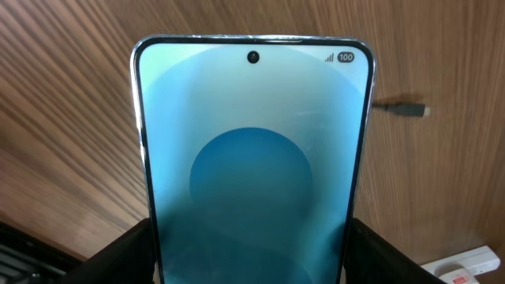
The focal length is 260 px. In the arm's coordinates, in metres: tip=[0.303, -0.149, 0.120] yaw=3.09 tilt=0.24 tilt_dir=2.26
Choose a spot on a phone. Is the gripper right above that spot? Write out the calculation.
Phone: at (253, 101)
Where the gripper would land: (250, 233)
Error right in the image: about 0.001 m
Error up in the image: about 0.049 m
Image right, in the arm's axes = (cos(yaw), sin(yaw)) = (cos(3.09), sin(3.09)) = (-0.999, 0.052)
Image up, in the arm's axes = (-sin(yaw), cos(yaw)) = (-0.052, -0.999)
Move = error right * image right + error up * image up = 0.001 * (-0.999, 0.052) + 0.049 * (-0.052, -0.999) = (-0.004, -0.049) m
Goal = tip + move = (0.303, -0.149) + (-0.004, -0.049) = (0.299, -0.198) m
Distance to move = sqrt((-0.004)^2 + (-0.049)^2) = 0.049 m
Lined up (within 0.02 m)? 0.049 >= 0.02, so no
